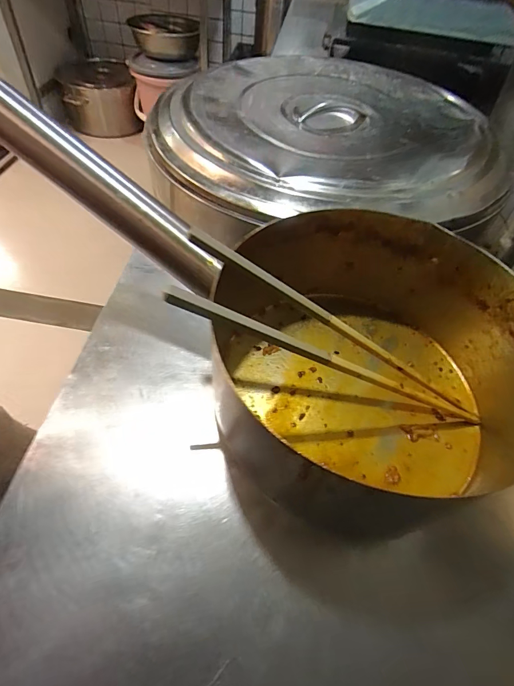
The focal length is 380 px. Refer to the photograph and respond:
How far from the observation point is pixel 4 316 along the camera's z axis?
4.422ft

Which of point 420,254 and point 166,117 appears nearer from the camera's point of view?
point 420,254

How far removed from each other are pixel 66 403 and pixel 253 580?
6.41 inches

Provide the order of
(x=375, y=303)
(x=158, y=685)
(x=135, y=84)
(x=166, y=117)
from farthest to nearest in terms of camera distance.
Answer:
(x=135, y=84)
(x=166, y=117)
(x=375, y=303)
(x=158, y=685)

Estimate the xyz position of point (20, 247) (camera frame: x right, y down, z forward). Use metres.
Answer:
(-1.426, -0.579, 2.285)

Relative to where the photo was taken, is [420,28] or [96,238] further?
[96,238]

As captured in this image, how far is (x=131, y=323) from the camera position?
31.0 cm

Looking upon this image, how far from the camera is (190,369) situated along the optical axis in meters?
0.284

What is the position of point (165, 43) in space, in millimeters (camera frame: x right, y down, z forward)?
(-455, -1483, 1872)

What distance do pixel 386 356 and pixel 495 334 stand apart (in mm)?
85

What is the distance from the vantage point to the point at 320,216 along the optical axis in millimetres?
272

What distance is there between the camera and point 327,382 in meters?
0.286

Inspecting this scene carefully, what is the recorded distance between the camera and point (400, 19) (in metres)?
0.768

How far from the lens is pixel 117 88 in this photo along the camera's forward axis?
211.2 cm

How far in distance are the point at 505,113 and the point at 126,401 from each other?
0.718 m

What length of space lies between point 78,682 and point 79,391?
0.516 ft

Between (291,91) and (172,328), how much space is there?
48.9cm

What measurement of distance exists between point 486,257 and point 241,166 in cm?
30.2

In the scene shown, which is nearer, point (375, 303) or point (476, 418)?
point (476, 418)

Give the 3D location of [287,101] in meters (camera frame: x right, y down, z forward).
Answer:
(0.047, -0.370, 0.579)

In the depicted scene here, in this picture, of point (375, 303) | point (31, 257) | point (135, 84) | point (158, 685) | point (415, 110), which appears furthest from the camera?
point (31, 257)

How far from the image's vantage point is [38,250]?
90.85 inches

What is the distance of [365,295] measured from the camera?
334mm
